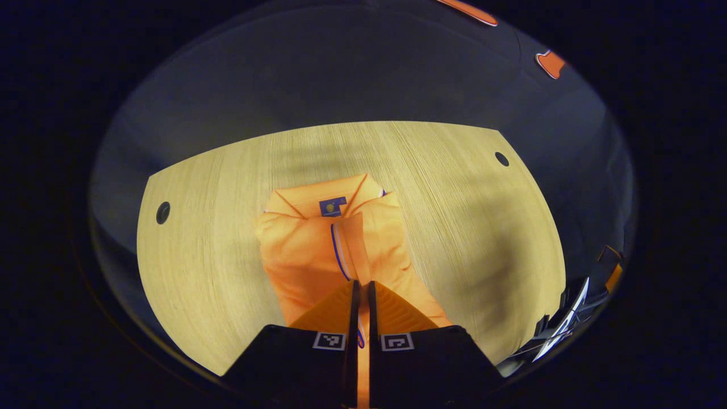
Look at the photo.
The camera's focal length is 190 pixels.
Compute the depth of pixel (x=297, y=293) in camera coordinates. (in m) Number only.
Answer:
0.197
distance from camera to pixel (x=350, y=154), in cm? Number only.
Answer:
33.1
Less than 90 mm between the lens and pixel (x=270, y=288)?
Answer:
no
